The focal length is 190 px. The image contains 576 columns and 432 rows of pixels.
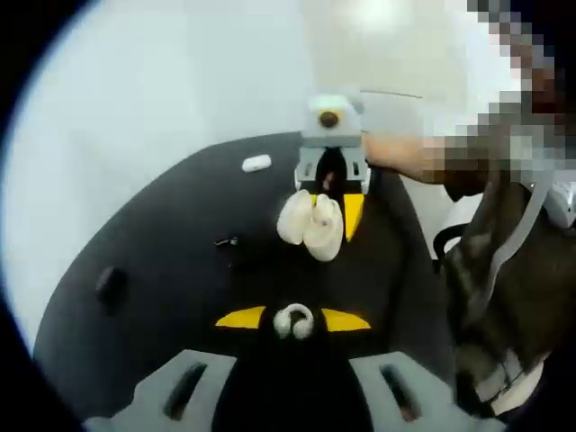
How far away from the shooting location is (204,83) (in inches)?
21.37

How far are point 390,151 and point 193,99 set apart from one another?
2.442ft

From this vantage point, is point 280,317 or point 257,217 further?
point 257,217

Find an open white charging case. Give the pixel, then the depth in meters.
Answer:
[310,225], 0.161 meters

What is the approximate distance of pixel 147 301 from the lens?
5.56 inches

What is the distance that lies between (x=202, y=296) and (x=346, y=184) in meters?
0.184

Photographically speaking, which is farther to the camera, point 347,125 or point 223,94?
point 223,94

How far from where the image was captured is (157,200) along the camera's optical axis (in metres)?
0.344

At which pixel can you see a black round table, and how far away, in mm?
[162, 234], 233 mm

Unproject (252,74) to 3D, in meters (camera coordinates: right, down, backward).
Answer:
(-0.150, -0.528, -0.516)

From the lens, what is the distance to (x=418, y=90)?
0.429m

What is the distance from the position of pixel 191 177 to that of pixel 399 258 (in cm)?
45.7

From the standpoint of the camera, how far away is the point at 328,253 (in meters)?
0.151

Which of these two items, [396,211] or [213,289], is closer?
[213,289]

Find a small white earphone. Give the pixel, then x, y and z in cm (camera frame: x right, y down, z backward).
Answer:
[293, 321], at (0.0, 7.0, -12.2)

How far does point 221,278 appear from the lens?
161mm

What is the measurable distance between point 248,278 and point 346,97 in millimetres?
230

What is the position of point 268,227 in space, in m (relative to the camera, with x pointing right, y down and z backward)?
(-0.029, 0.006, -0.212)

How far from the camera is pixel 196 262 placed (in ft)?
0.594

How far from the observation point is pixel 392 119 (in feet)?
1.745
